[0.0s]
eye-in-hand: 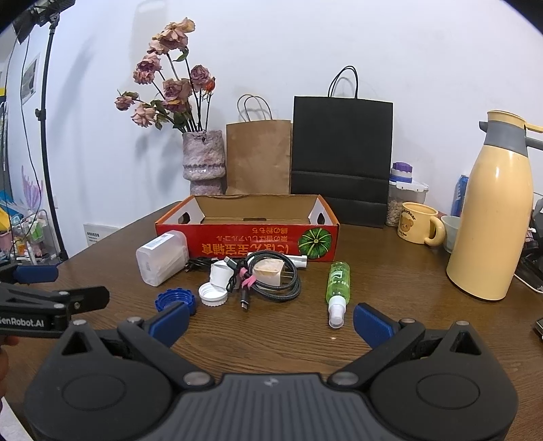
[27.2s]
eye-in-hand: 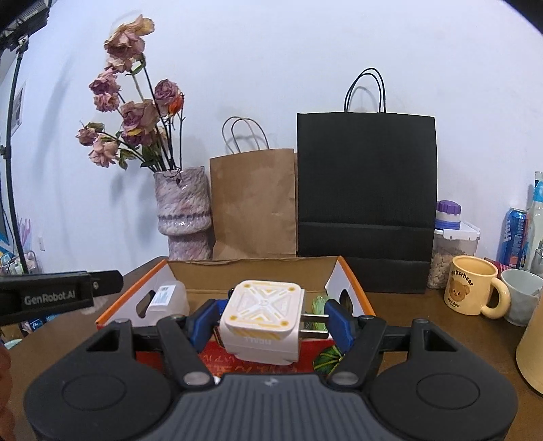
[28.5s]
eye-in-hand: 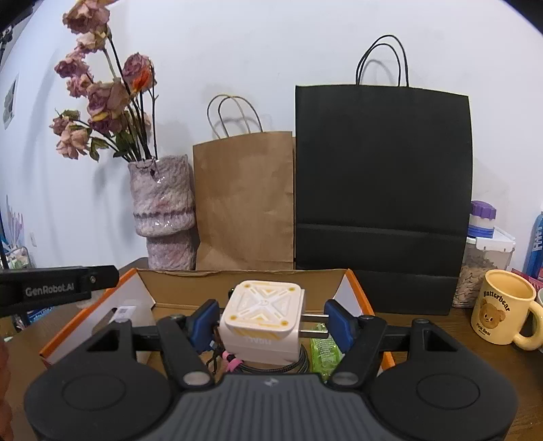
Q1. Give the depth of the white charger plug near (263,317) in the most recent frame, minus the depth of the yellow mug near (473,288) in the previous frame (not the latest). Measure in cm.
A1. -19.2

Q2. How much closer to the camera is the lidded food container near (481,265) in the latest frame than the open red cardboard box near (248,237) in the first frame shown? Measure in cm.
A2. 14.4

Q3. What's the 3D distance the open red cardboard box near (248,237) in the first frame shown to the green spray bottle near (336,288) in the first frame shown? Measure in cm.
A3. 18.2

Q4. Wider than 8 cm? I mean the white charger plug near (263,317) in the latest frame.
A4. No.

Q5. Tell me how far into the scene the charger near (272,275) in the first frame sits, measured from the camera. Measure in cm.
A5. 35.8

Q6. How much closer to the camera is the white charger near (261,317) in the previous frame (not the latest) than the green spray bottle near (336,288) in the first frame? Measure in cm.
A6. 20.5

